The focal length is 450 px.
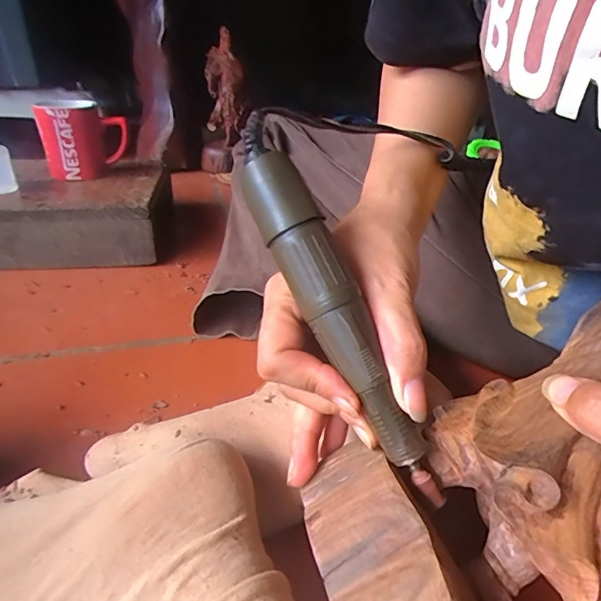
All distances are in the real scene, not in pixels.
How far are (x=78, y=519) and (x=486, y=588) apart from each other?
175 millimetres

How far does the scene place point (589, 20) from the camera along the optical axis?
148mm

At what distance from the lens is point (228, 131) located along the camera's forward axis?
88.4 centimetres

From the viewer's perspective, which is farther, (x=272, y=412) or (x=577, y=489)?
(x=272, y=412)

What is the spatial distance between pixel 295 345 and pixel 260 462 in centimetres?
9.0

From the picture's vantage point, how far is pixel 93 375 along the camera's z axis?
1.249 ft

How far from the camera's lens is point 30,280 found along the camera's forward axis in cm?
51.1

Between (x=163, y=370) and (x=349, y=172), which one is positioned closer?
(x=163, y=370)

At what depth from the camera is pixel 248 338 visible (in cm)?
43.4

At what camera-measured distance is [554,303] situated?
0.259 meters

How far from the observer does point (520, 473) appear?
0.162 metres

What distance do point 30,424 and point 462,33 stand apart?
1.292 feet

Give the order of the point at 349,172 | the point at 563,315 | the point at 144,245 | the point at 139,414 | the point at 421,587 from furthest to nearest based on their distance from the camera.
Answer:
the point at 144,245 → the point at 349,172 → the point at 139,414 → the point at 563,315 → the point at 421,587

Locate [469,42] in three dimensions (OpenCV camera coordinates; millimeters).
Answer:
(105, -160, 279)

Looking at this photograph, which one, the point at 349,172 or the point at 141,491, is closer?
the point at 141,491

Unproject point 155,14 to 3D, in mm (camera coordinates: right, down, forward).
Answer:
(-259, -513, 806)

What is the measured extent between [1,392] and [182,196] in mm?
559

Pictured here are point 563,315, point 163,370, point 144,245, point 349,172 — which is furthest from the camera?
point 144,245

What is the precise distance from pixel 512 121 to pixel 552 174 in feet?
0.098

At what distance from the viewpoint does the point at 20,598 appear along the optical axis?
0.187 meters

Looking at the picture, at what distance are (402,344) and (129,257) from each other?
45.2 centimetres

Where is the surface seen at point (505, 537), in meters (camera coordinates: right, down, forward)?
(0.083, 0.096, 0.182)

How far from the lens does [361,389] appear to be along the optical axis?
189mm
